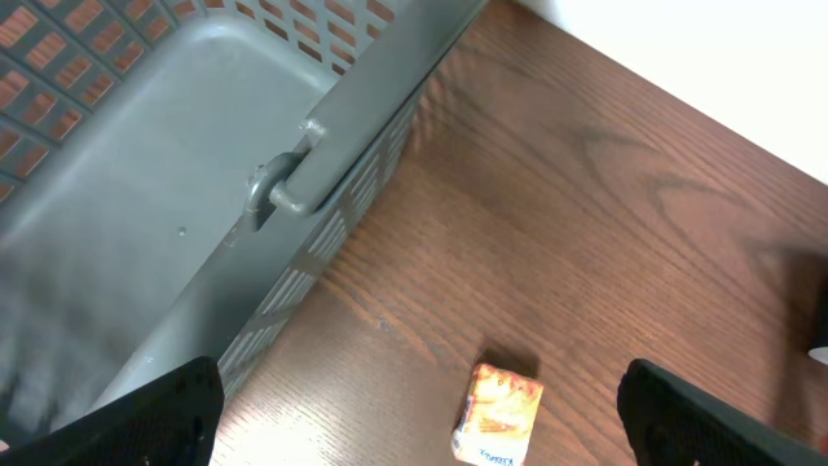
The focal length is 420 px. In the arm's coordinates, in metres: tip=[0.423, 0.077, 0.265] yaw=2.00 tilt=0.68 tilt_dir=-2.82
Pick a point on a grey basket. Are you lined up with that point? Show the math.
Grey basket: pixel (171, 244)
Going straight down, the gripper lands at: (388, 343)
Gap right in the image ≈ -0.187 m
Gap up in the image ≈ 0.081 m
Image right, in the arm's axes = (cos(yaw), sin(yaw)) = (cos(2.00), sin(2.00)) = (-0.416, 0.909)
Image up, in the arm's axes = (-sin(yaw), cos(yaw)) = (-0.909, -0.416)
Move = gap right · image right + gap up · image up = -0.187 · (-0.416, 0.909) + 0.081 · (-0.909, -0.416) = (0.004, -0.204) m
Goal = tip + move = (0.423, 0.077) + (0.004, -0.204) = (0.427, -0.127) m
Length of the move = √(0.004² + (-0.204)²) = 0.204 m
Lined up (within 0.02 m)? 0.204 ≥ 0.02, so no
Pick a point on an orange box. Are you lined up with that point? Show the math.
Orange box: pixel (493, 432)
Going straight down, the gripper lands at: (388, 343)
Gap right in the image ≈ 0.082 m
Gap up in the image ≈ -0.065 m
Image right, in the arm's axes = (cos(yaw), sin(yaw)) = (cos(2.00), sin(2.00)) = (-0.416, 0.909)
Image up, in the arm's axes = (-sin(yaw), cos(yaw)) = (-0.909, -0.416)
Move = gap right · image right + gap up · image up = 0.082 · (-0.416, 0.909) + (-0.065) · (-0.909, -0.416) = (0.025, 0.102) m
Goal = tip + move = (0.423, 0.077) + (0.025, 0.102) = (0.448, 0.179) m
Length of the move = √(0.025² + 0.102²) = 0.105 m
Lined up (within 0.02 m)? 0.105 ≥ 0.02, so no
